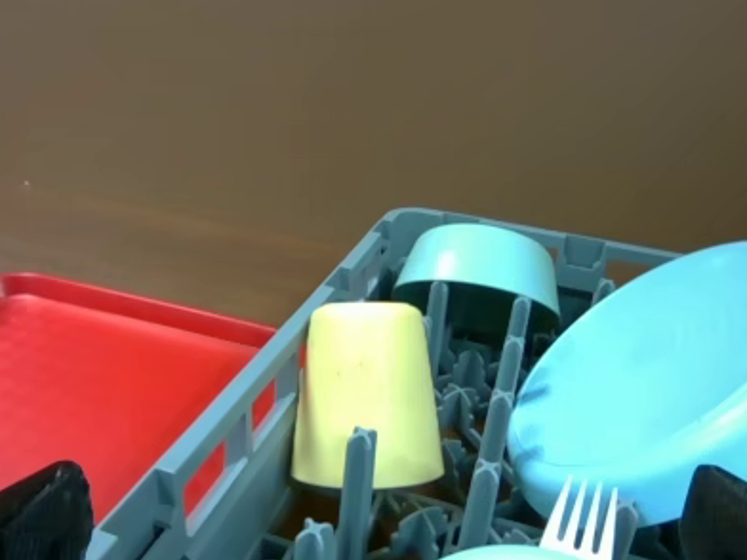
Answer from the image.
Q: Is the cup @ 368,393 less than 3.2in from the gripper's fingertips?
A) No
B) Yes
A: A)
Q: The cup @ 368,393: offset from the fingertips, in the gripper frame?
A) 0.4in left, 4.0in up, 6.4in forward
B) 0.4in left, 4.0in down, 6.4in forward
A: B)
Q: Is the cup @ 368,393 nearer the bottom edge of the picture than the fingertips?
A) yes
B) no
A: B)
